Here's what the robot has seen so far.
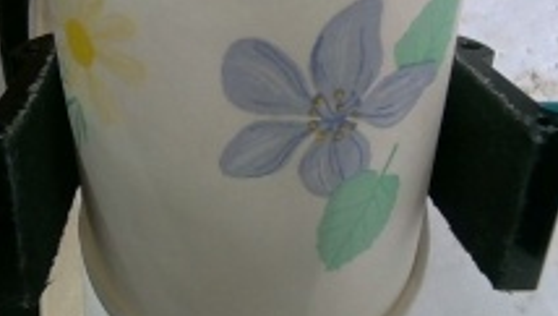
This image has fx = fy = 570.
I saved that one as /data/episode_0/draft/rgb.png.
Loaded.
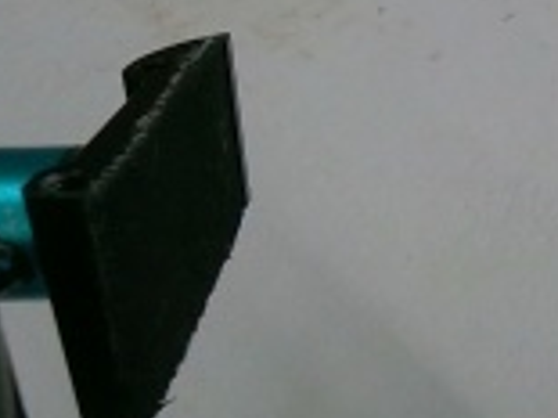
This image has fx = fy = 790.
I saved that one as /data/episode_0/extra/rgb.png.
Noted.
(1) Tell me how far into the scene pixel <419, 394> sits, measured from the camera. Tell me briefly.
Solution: It's about 17.6 centimeters away.
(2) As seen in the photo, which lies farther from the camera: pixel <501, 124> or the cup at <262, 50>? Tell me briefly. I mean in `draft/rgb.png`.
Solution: Pixel <501, 124> is farther.
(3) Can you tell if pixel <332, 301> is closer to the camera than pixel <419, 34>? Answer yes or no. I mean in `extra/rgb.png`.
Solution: Yes
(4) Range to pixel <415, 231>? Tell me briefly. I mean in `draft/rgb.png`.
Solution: That's 9.9 centimeters.
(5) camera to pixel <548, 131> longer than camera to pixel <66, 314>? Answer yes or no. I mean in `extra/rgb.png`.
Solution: Yes
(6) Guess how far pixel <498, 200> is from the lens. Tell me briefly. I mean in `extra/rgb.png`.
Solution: The depth is 20.5 centimeters.
